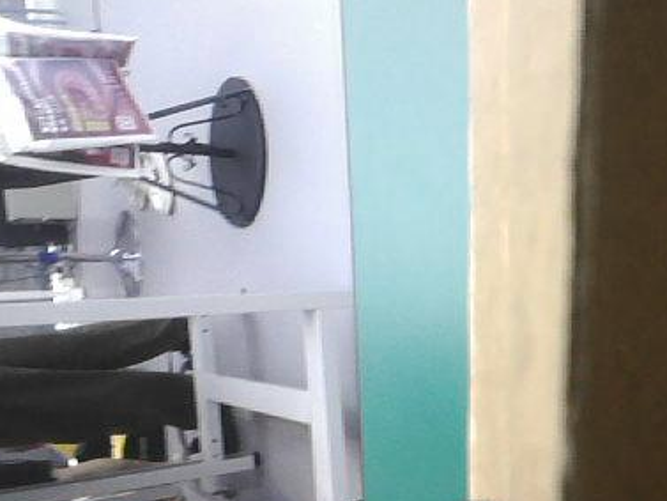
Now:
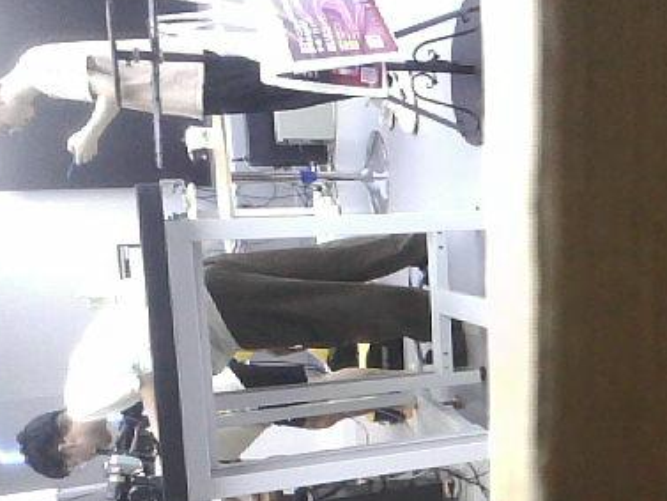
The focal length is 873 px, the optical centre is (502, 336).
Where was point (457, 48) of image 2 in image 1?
[215, 133]
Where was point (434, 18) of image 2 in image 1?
[190, 102]
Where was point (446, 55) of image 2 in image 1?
[205, 139]
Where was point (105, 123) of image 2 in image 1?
out of view
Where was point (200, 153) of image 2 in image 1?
out of view
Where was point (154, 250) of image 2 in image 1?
out of view
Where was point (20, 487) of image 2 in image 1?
out of view
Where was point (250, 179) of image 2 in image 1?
out of view
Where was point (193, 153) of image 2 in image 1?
out of view
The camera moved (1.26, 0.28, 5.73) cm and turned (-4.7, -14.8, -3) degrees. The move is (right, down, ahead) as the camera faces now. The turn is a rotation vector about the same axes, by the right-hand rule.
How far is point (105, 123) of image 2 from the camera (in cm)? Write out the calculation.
Same point in image 1: out of view, so can't triangulate
Depth ~ 332.0 cm
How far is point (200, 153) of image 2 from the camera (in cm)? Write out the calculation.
Same point in image 1: out of view, so can't triangulate
Depth ~ 433.8 cm
